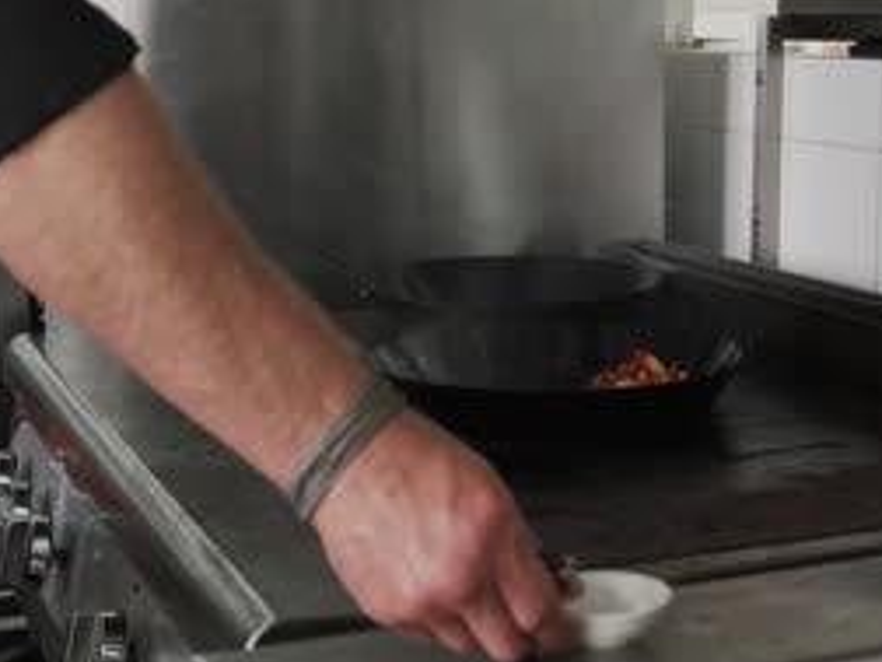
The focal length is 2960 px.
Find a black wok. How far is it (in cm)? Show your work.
Location: (561, 366)
Edges: (386, 373), (740, 359)
Span in the image = sqrt((740 - 386)^2 + (373 - 359)^2) = 354 px
Actual span ≈ 26.8 cm
Depth = focal length * actual span / span in the image = 2960 * 26.8 / 354 = 224.1 cm
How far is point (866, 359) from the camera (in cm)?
228.8
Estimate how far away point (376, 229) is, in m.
2.763
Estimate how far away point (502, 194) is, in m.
2.806
